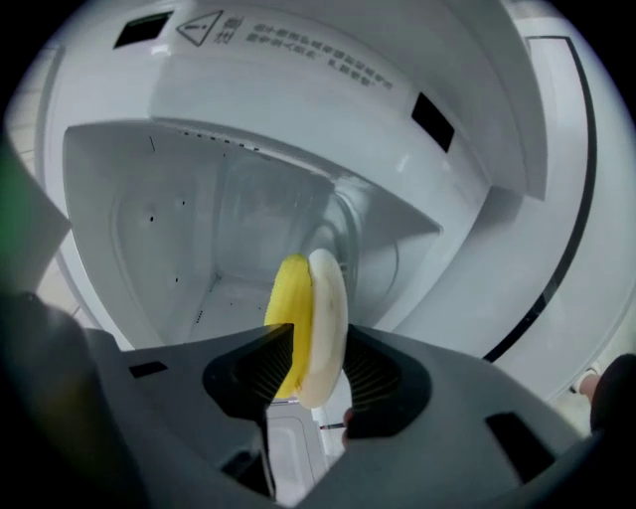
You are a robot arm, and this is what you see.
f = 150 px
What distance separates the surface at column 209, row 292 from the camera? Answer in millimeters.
The surface at column 209, row 292 sits about 295 millimeters away.
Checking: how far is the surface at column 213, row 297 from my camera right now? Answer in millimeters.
It's about 289 millimeters away.
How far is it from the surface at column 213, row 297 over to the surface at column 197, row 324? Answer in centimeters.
About 7.1 centimeters.
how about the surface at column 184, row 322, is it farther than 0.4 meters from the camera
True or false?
false
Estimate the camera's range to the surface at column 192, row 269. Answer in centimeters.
Looks like 24.4 centimeters.
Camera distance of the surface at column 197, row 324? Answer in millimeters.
230 millimeters from the camera.
